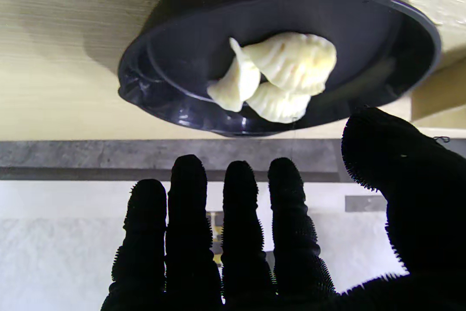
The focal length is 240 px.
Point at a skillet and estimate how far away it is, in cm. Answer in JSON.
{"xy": [181, 116], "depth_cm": 23.9}
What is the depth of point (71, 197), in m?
0.396
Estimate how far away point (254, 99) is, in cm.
22.8
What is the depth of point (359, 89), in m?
0.231
